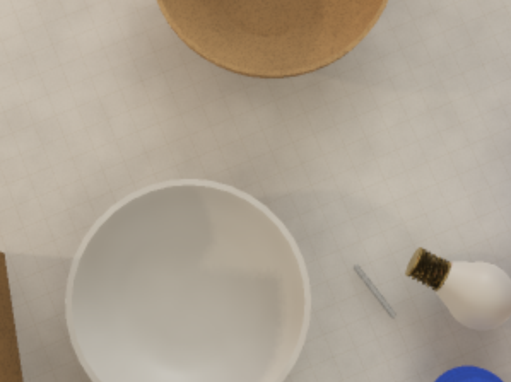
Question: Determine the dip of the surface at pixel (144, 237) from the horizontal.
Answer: 37°

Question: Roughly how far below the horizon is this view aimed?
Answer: 84°

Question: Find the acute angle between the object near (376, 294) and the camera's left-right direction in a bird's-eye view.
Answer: 53°

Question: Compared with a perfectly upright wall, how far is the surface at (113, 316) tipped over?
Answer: 52°

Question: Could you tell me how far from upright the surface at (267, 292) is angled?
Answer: 53°

